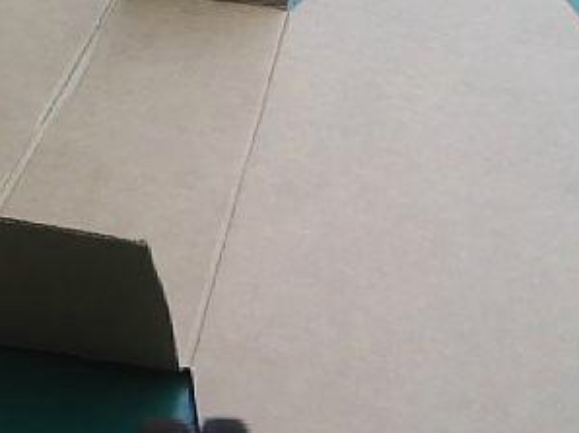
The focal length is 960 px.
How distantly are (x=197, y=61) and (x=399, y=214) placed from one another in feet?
0.47

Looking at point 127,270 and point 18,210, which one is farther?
point 18,210

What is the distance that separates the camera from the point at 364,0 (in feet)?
1.84

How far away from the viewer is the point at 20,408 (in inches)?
12.42

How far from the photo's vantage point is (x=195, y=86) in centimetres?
47.8

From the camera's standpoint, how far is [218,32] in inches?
20.45

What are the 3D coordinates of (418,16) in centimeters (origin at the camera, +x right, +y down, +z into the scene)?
(7.2, -11.2, 55.4)

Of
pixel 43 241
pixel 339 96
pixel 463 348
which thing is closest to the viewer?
pixel 43 241

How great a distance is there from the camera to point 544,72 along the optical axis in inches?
20.59

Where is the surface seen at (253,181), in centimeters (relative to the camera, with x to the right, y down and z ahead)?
(-1.6, -1.6, 42.8)

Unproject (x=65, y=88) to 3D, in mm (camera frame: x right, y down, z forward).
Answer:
(-109, -63, 462)

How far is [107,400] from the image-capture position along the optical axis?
324 mm

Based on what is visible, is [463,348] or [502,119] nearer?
[463,348]

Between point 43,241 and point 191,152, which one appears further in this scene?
point 191,152

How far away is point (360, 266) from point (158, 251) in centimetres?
8.2

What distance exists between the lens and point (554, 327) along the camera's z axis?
383 millimetres

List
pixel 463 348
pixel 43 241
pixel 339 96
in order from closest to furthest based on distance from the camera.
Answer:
pixel 43 241, pixel 463 348, pixel 339 96

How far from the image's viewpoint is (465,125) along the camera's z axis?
479 mm

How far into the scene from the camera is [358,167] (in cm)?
44.4

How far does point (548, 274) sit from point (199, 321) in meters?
0.15

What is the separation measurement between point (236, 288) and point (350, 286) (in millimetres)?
46

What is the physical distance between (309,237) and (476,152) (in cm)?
10.6

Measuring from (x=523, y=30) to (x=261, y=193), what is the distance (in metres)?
0.21
